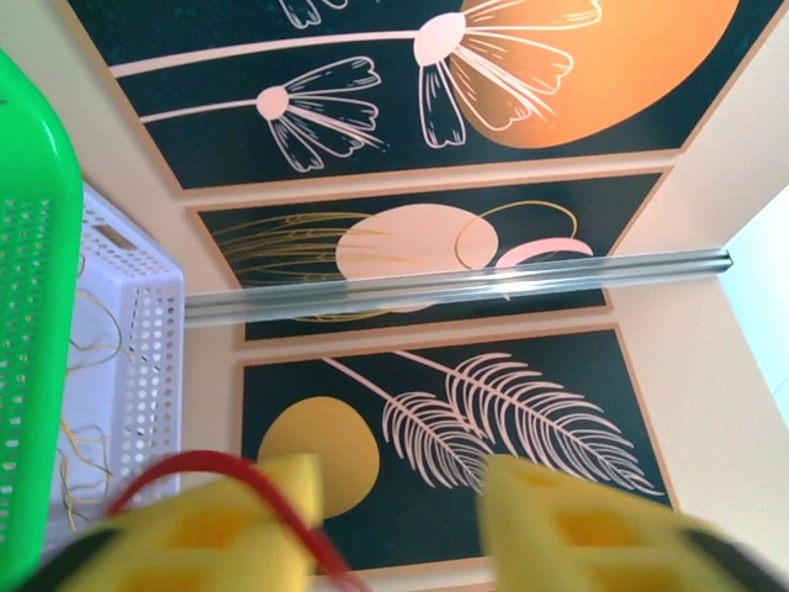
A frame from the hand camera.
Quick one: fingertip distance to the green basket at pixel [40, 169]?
41.7 centimeters.
